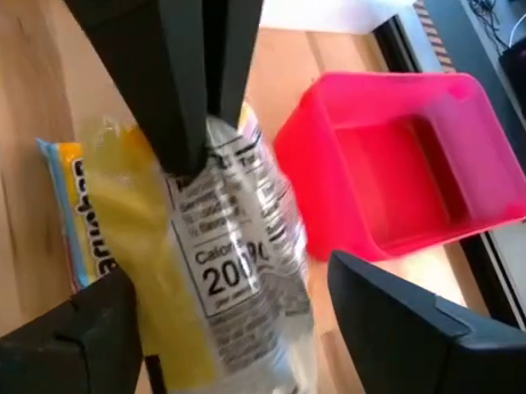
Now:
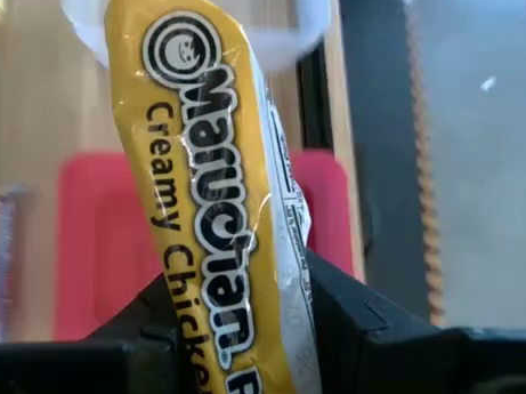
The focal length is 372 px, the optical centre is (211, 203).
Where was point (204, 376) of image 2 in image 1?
moved
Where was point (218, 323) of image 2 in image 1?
moved
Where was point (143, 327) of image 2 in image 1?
on the gripper
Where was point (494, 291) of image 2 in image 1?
hidden
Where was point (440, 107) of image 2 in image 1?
hidden
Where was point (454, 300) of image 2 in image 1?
hidden
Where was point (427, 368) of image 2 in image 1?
on the gripper
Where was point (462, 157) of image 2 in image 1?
hidden
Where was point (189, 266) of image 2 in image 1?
moved
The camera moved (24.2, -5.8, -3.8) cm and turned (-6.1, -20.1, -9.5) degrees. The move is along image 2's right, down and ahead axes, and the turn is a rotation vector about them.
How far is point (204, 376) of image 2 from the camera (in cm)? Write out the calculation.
Match in image 1: it moved, so can't triangulate
Depth ≈ 6.4 cm
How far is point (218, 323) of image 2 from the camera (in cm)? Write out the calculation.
Match in image 1: it moved, so can't triangulate
Depth ≈ 6.4 cm
